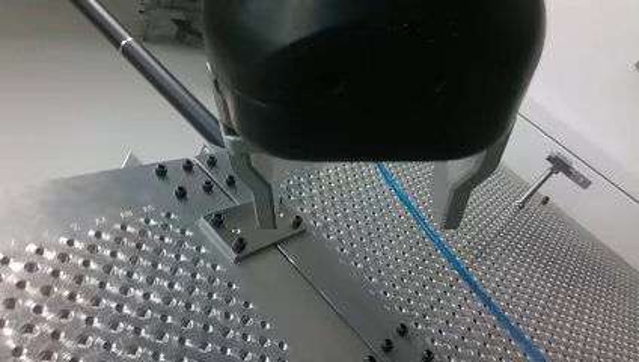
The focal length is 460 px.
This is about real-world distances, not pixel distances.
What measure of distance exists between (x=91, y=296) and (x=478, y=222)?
0.54m

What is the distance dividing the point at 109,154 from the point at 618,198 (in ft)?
4.85

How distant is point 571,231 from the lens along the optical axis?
2.828ft

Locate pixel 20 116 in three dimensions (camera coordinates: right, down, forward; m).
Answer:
(-0.905, -0.233, 1.365)

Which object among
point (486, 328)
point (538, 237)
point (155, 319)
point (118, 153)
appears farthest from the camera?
point (118, 153)

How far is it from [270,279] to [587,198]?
1.19m

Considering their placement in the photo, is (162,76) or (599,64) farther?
(599,64)

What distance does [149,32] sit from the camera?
2.11 m

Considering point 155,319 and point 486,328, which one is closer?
point 155,319

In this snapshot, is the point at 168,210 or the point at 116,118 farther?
the point at 116,118

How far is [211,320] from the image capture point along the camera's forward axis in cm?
31.9

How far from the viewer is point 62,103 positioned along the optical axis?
1.51 m

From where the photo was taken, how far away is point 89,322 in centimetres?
27.8

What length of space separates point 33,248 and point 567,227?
0.87 m

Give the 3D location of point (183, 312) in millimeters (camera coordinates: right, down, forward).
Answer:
(-96, 80, 312)

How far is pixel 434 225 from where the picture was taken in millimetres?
596

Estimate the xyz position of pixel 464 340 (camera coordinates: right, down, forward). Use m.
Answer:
(0.138, 0.142, 0.452)

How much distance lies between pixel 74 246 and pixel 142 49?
0.40 m

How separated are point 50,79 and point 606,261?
5.603 ft

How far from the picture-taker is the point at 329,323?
0.37m

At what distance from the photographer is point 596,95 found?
1229 mm

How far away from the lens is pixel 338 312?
1.280 feet

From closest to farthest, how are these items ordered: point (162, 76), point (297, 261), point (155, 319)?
point (155, 319)
point (297, 261)
point (162, 76)
